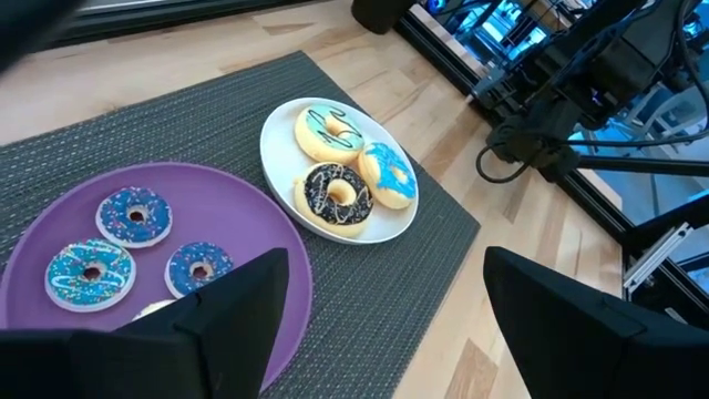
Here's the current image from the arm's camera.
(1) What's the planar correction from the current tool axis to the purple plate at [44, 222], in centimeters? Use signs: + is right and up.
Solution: (-21, -4)
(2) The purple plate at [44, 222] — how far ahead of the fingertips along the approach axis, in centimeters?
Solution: 12
